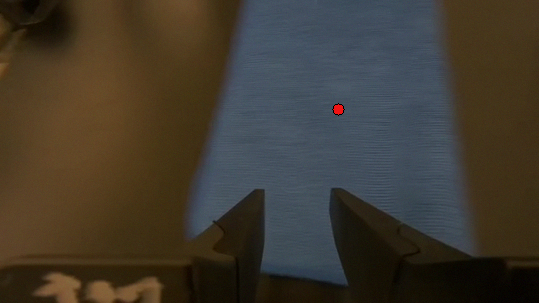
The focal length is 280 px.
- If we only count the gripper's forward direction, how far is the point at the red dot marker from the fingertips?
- 81 mm
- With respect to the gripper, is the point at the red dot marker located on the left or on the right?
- right
